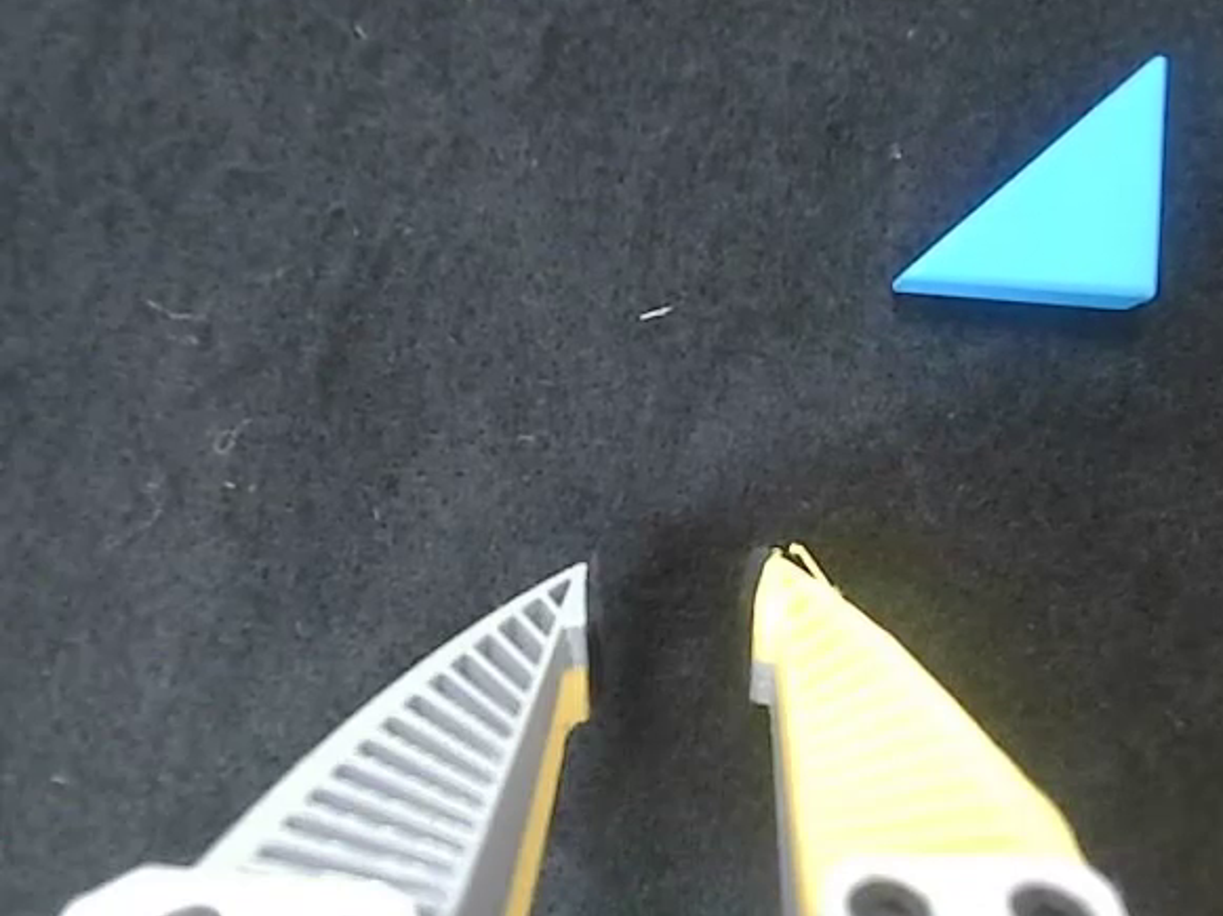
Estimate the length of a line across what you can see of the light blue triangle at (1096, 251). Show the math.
Actual size: about 2.4 cm
Opposite edges: (1024, 167), (1142, 305)
Size in pixels = sqrt((1142 - 1024)^2 + (305 - 167)^2) = 182 px
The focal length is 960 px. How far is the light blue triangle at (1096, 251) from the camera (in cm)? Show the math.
Distance = focal length * actual size / size in pixels = 960 * 2.4 / 182 = 12.7 cm
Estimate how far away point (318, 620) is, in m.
0.13
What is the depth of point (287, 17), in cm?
13.2
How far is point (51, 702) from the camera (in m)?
0.13
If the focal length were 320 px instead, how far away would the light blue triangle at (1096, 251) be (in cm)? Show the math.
Distance = focal length * actual size / size in pixels = 320 * 2.4 / 182 = 4.2 cm
